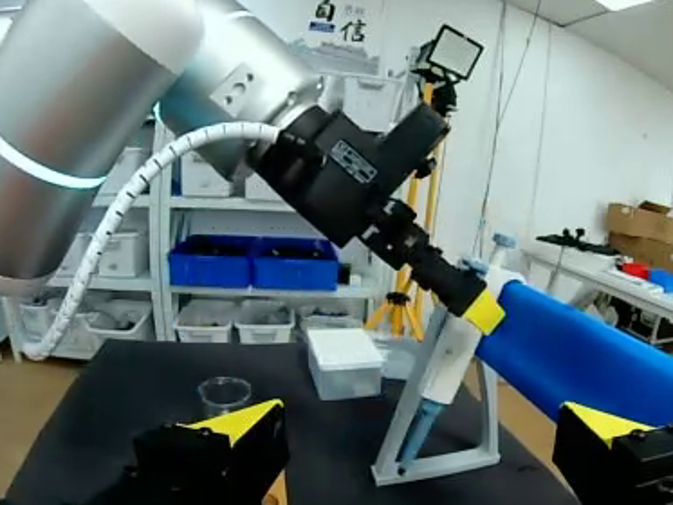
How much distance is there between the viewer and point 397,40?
2.217 metres

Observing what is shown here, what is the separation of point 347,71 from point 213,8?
2.232 meters

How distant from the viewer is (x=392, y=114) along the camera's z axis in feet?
5.914

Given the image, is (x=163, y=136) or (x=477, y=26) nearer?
(x=163, y=136)

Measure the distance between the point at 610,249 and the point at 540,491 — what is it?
211.0 centimetres

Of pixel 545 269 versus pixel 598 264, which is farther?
pixel 545 269

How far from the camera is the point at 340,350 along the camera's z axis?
59.8cm

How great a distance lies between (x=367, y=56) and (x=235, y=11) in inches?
89.62

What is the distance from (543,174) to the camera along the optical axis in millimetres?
2562

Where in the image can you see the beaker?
[222,390]

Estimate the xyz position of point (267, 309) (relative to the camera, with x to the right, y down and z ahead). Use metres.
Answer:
(-0.417, 0.330, 2.242)

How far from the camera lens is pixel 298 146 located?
214 mm

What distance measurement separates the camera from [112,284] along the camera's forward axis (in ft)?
5.735

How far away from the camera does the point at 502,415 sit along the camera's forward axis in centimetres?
168.2

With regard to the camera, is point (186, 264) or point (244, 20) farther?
point (186, 264)

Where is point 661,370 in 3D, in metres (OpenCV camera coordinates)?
(0.155, 0.058, 0.129)

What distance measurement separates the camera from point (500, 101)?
2.399 m

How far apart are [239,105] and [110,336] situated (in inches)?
73.03
